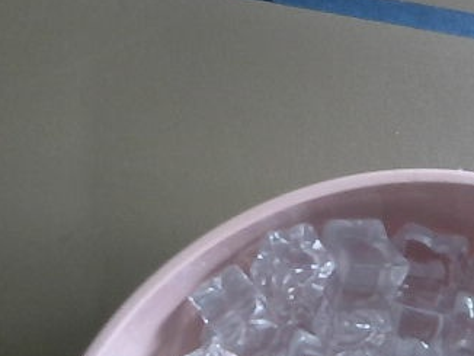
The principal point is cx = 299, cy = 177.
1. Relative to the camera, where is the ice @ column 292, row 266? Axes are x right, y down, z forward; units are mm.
(-2, 28, 213)
